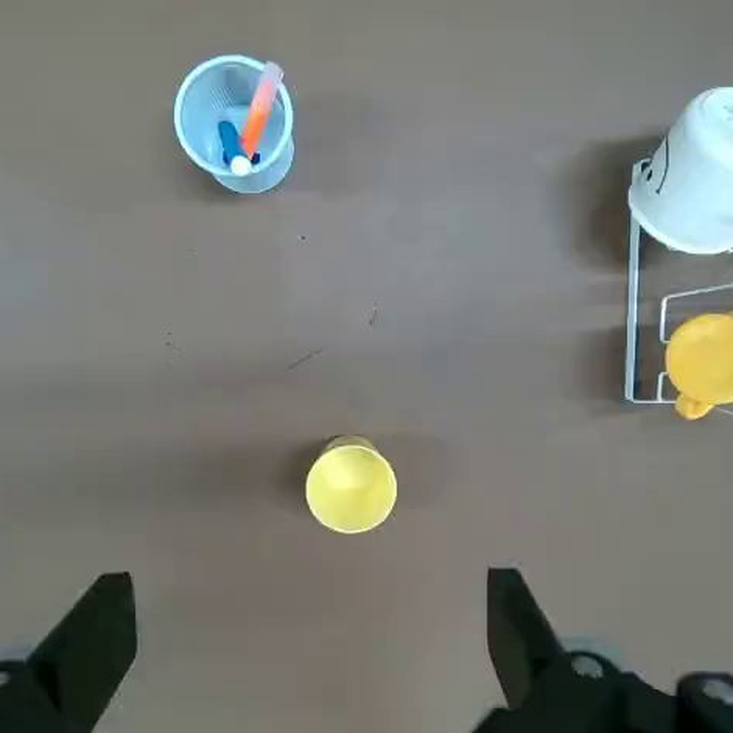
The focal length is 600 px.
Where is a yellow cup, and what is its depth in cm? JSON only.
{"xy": [350, 487], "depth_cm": 53.3}
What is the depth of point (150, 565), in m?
0.598
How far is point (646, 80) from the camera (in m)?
0.547
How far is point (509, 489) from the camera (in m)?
0.590
